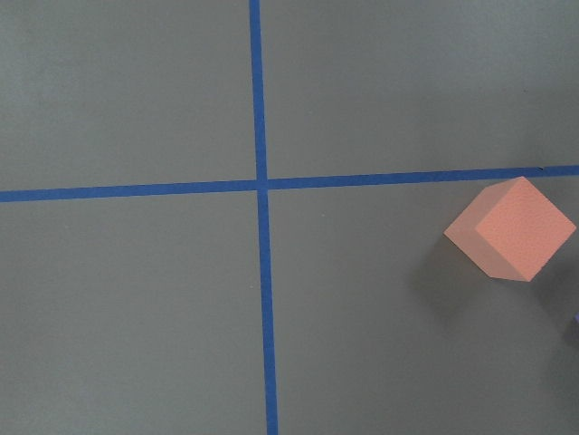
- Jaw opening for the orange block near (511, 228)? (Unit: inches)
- About 3.2in.
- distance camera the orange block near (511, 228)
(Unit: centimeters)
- About 33.1cm.
